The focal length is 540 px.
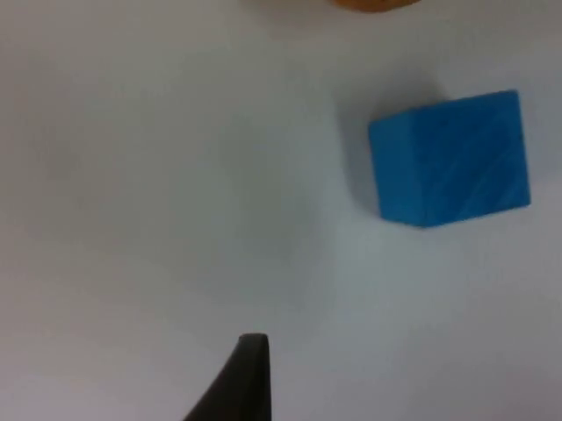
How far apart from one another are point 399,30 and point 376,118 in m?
0.045

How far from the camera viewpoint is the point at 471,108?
216mm

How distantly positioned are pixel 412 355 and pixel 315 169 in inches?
4.26

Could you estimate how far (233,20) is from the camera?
253 millimetres

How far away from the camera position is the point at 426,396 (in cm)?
28.1

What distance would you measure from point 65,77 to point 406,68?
16.1 centimetres

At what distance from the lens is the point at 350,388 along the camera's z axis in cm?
27.4

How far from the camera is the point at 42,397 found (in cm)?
24.7

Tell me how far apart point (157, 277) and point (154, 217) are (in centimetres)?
2.8

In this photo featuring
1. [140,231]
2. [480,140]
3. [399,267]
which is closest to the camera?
[480,140]

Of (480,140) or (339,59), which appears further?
(339,59)

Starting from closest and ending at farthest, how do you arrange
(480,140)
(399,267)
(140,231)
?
(480,140), (140,231), (399,267)

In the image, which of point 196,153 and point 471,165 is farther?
point 196,153

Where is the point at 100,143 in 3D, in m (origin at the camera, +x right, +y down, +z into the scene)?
(-0.083, -0.035, 0.245)

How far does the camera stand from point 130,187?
0.248 metres

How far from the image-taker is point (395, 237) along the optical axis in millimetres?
273

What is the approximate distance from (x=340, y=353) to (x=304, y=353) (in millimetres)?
19

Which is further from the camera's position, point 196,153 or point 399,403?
point 399,403

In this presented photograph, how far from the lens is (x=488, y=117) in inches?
8.51

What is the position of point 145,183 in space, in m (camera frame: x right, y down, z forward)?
(-0.064, -0.017, 0.249)

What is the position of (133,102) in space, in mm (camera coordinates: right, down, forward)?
(-69, -54, 247)

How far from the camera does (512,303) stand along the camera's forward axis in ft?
0.942
